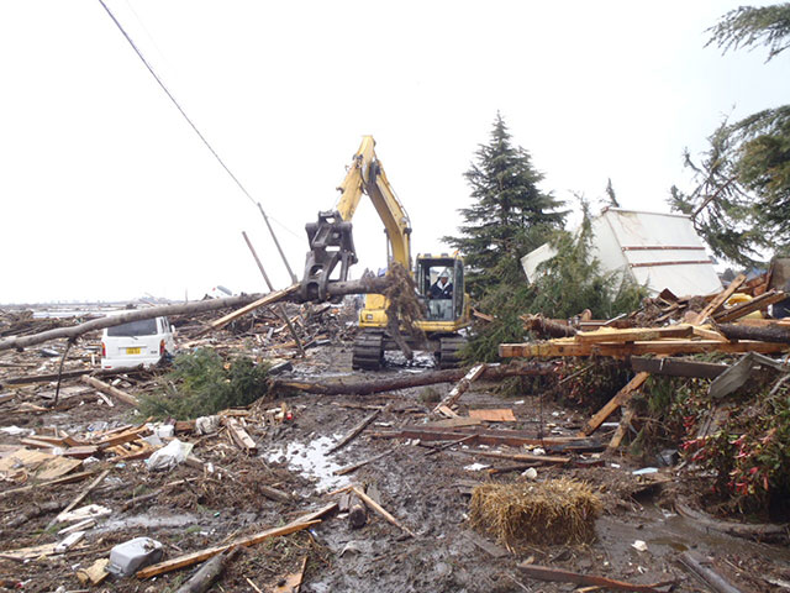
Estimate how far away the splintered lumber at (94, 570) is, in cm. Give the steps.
Edges: (77, 577), (108, 560)
True size: about 26.9 cm
Apparent size = sqrt((108 - 77)^2 + (577 - 560)^2) = 35 px
Focal length: about 480 px
Depth = focal length * true size / apparent size = 480 * 26.9 / 35 = 368.9 cm
